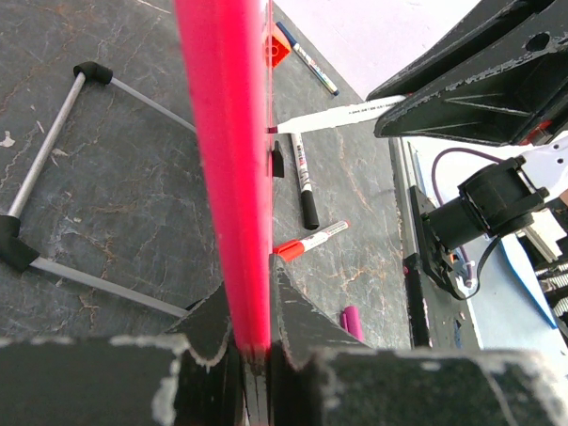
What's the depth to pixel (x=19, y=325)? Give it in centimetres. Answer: I'd estimate 15.9cm.
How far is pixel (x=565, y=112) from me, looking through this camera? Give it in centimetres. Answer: Looks like 22.0cm.
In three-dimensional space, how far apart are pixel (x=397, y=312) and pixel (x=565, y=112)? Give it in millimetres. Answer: About 247mm.
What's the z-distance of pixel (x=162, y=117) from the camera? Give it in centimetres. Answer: I'd say 29.8cm.
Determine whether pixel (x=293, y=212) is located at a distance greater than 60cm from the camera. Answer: No.
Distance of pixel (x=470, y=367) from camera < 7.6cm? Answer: Yes.
